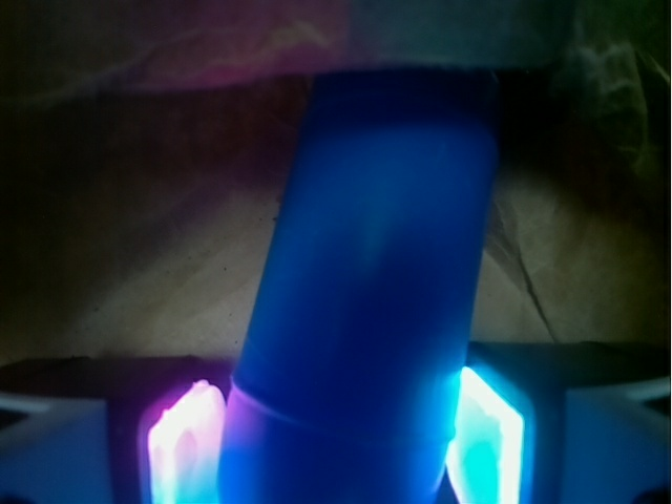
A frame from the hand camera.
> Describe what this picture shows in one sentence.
A dim close-up shows a blue cylinder between two glowing gripper fingers, one lit pink and the other cyan, with crinkled brownish material behind it.
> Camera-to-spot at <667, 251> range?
0.066 meters
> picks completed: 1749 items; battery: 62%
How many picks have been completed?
1749 items
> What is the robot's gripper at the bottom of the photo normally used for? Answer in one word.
Grasping
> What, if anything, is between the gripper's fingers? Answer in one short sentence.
A smooth blue cylindrical object is between the fingers.
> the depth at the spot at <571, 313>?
0.071 meters
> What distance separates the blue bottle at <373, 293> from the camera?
0.050 meters
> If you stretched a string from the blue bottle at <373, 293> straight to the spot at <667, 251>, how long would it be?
0.068 meters
